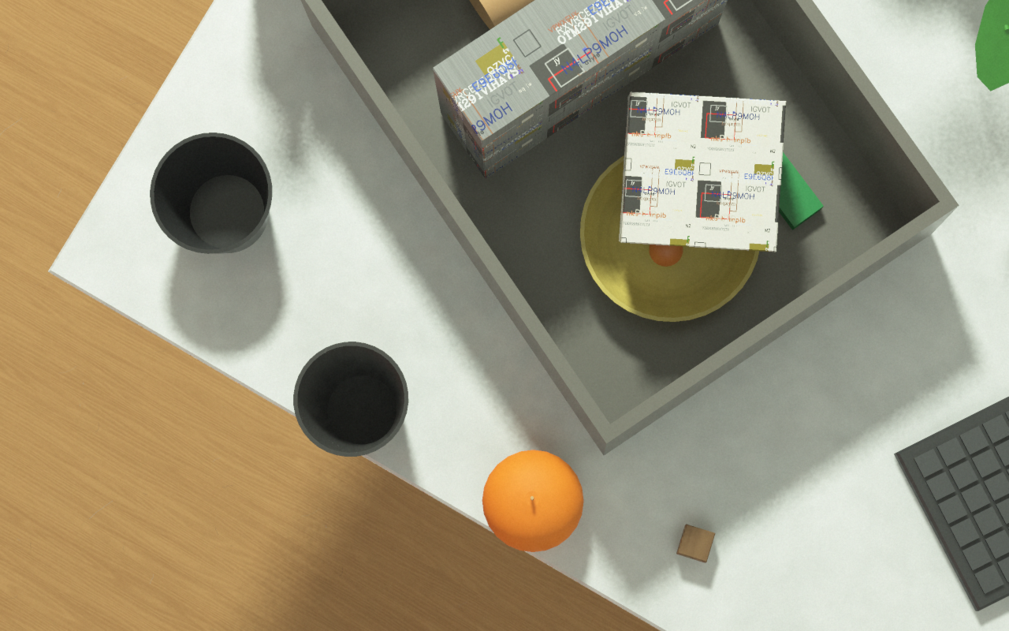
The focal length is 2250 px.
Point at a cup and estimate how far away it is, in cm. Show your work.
Location: (211, 194)
Endpoints: (150, 193), (272, 193)
Span in the image = 272 - 150 = 122 px
Physical span ≈ 9.1 cm
Depth = focal length × physical span / span in the image = 2250 × 9.1 / 122 = 167.8 cm
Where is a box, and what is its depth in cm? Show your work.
Location: (702, 171)
Endpoints: (624, 167), (780, 176)
Span in the image = √((780 - 624)² + (176 - 167)²) = 156 px
Physical span ≈ 11.1 cm
Depth = focal length × physical span / span in the image = 2250 × 11.1 / 156 = 160.1 cm
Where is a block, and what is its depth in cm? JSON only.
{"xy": [695, 543], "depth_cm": 165.3}
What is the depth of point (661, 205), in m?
1.592
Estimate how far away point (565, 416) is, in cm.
169.1
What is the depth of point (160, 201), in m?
1.652
